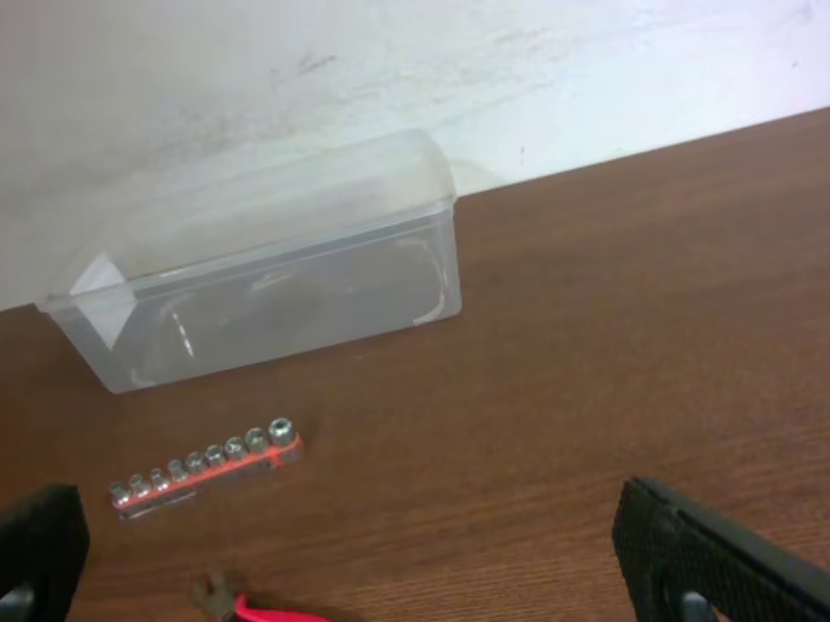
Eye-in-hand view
<question>Forward distance along the gripper's pointing direction, fingertips to the container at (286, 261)? Report lengths in metres. A rough figure will do.</question>
<answer>0.29 meters</answer>
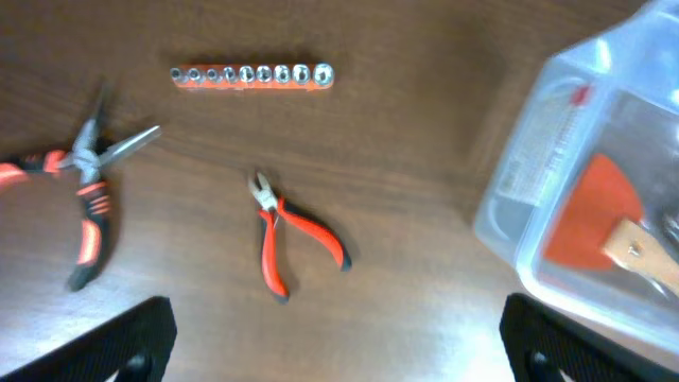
<question>Forward distance along the gripper's pointing direction, fingertips to the orange socket rail? Report lengths in metres. A rough figure will do.</question>
<answer>0.20 meters</answer>
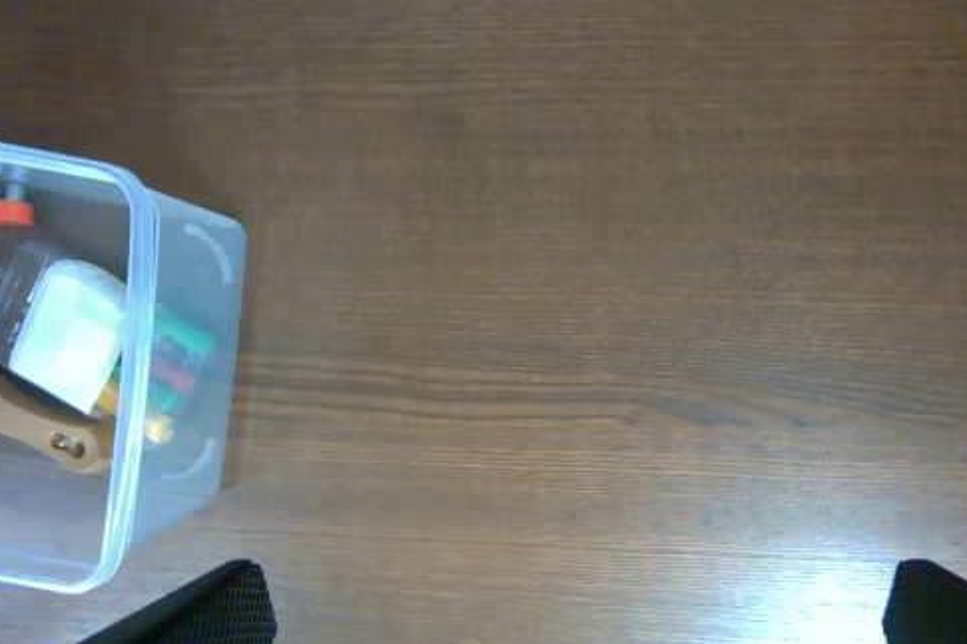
<question>Forward distance along the gripper's pointing direction, fingertips to the container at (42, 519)? Report lengths in metres. A rough figure will do.</question>
<answer>0.23 meters</answer>
